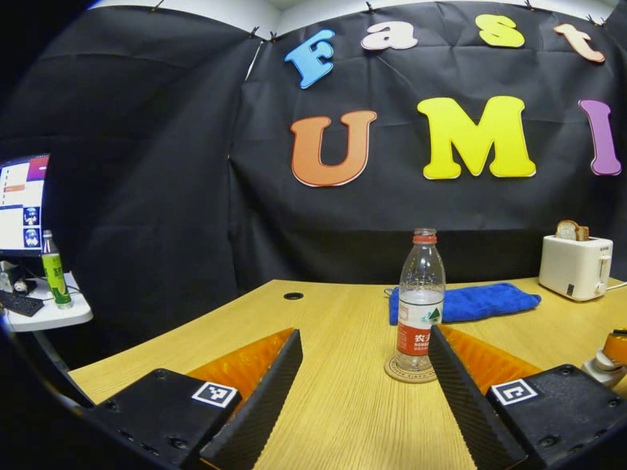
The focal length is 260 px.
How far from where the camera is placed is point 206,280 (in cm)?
82.9

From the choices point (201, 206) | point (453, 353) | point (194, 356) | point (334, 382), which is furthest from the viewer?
point (201, 206)

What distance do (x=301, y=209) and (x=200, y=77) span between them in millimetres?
762

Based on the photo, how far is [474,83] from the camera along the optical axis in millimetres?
556

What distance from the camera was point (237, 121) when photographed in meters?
0.946

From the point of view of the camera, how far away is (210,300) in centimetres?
83.4

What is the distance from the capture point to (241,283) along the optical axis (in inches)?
36.72

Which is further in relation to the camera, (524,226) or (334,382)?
(524,226)

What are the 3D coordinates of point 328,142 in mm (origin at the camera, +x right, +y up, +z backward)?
(38, 339, -781)

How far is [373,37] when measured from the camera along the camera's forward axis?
2.365 ft

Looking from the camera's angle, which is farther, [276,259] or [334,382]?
[276,259]

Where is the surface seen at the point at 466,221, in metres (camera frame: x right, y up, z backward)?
(0.412, 0.040, -0.601)

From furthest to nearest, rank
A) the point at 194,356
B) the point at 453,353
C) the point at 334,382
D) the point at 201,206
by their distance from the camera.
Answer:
1. the point at 201,206
2. the point at 194,356
3. the point at 334,382
4. the point at 453,353

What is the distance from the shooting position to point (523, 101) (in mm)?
490

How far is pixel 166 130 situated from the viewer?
0.705 metres

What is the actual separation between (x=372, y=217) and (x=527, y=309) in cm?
49.5

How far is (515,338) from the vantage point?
0.279 metres

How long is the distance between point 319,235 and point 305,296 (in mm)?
235

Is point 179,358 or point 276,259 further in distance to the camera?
point 276,259

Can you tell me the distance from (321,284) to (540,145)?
2.741 feet

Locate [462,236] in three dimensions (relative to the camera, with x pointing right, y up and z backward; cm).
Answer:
(40.2, -0.6, -60.9)

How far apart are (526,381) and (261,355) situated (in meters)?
0.116

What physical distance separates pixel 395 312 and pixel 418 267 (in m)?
0.253
